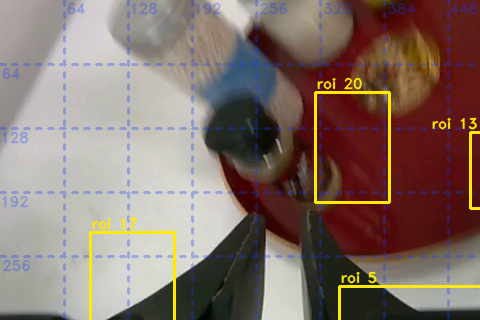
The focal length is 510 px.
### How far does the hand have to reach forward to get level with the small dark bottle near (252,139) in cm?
11.0 centimeters.

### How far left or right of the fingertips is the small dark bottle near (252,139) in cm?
Left 2.0 centimeters.

